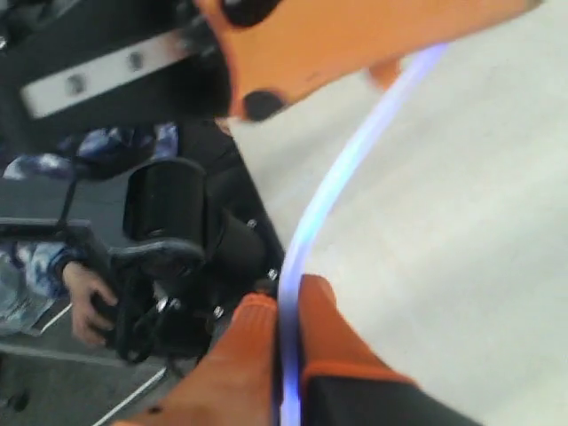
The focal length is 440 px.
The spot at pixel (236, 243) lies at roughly 42.9 centimeters from the camera.
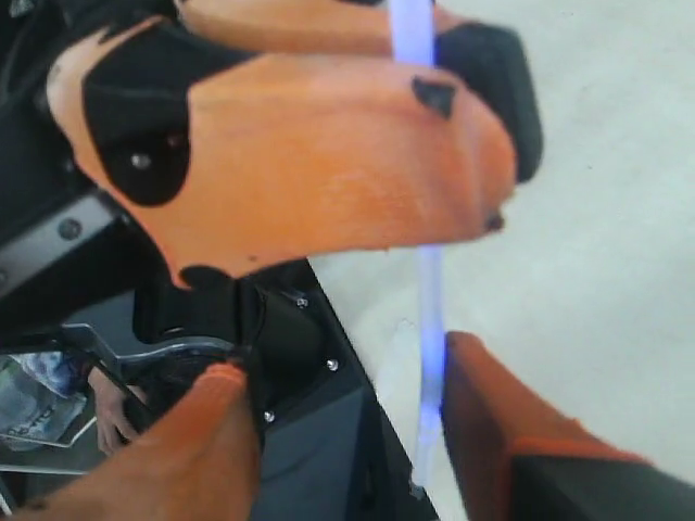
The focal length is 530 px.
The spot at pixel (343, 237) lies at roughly 9.4 centimeters from the camera.
